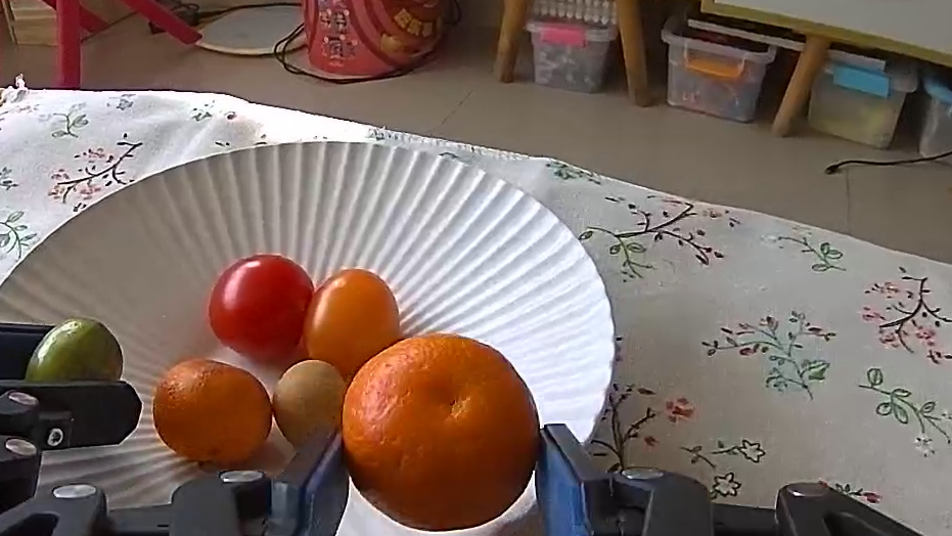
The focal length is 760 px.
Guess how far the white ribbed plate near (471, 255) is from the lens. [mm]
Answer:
About 271 mm from the camera.
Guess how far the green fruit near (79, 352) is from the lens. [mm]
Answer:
About 194 mm from the camera.
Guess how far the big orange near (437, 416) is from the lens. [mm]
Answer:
About 127 mm from the camera.
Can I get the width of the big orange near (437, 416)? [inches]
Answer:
Approximately 1.3 in.
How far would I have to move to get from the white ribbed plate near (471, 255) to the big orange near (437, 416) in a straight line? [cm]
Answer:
Close to 14.7 cm.
